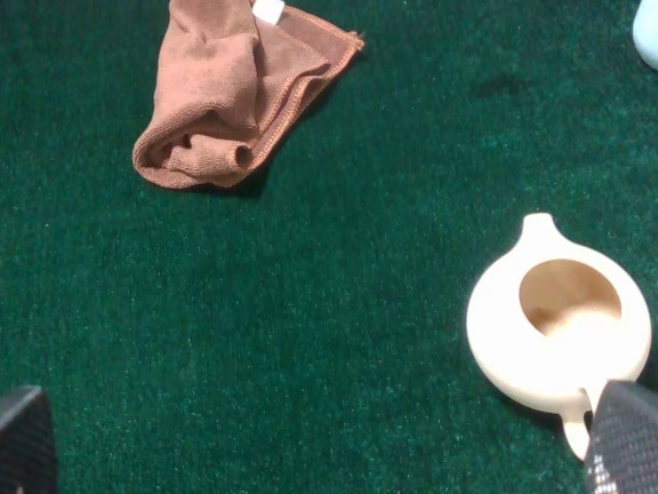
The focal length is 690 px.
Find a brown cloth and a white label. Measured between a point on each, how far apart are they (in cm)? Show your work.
Brown cloth: pixel (240, 76), depth ≈ 45.1 cm
White label: pixel (267, 7), depth ≈ 52.8 cm
Offset in the image plane ≈ 7.2 cm
Depth offset = 52.8 - 45.1 = 7.7 cm
Straight-line distance = √(offset in the image plane² + depth offset²) = √(7.2² + 7.7²) = 10.5 cm
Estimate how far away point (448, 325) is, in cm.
39.3
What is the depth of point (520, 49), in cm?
50.2
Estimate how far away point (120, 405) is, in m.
0.381
